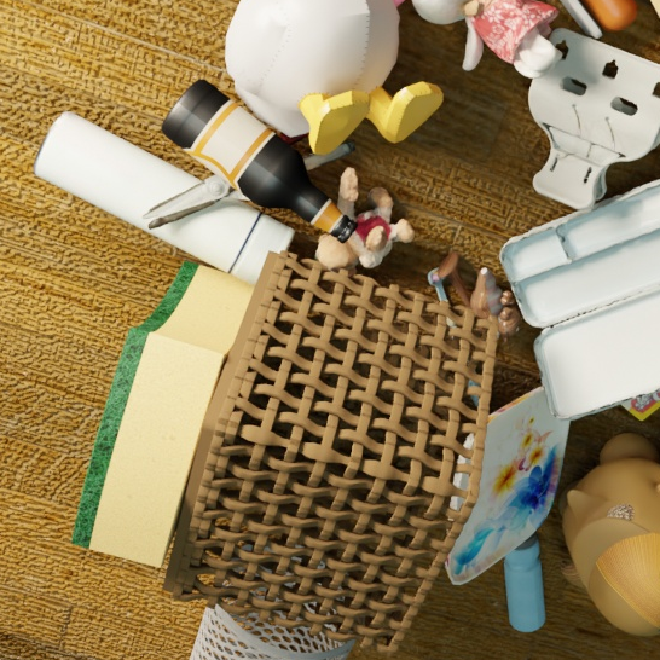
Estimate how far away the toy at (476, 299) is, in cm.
107.0
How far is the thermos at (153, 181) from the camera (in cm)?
101.2
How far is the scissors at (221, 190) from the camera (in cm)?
99.1
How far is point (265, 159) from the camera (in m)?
0.928
